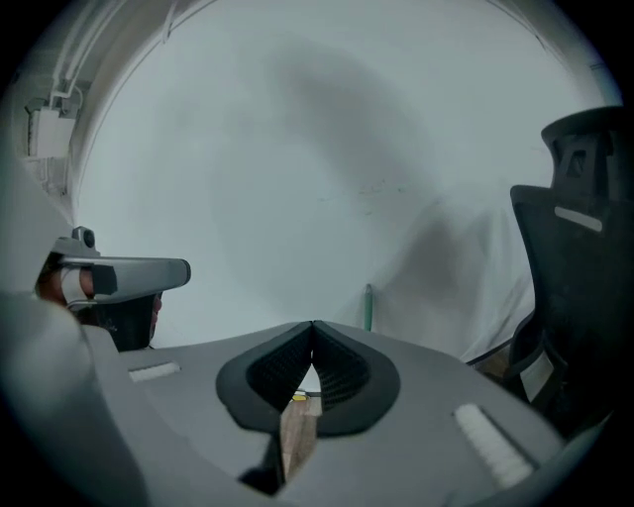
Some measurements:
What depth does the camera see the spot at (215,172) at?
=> That's 37.8 cm.
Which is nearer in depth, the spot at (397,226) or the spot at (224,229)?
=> the spot at (397,226)
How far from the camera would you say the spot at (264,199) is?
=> 38.5 cm or so.
